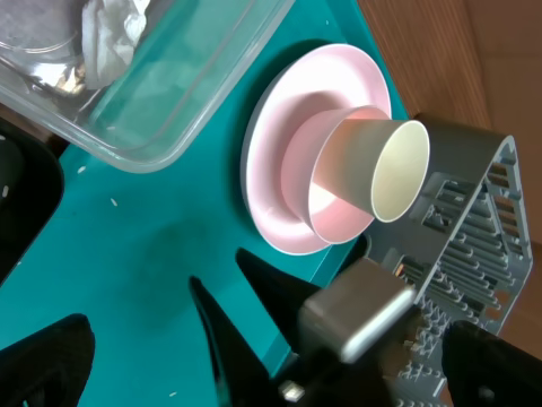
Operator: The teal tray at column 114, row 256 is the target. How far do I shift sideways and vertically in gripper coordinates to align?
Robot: Left by 4.1 in, down by 2.7 in.
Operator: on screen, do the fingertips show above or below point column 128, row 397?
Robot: Above.
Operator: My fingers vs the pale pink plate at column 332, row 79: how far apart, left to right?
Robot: Right by 2.1 in.
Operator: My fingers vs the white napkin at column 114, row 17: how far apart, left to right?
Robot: Left by 2.8 in.
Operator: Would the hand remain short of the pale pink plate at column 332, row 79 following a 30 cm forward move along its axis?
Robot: Nope.
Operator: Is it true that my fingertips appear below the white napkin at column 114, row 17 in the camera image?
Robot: Yep.
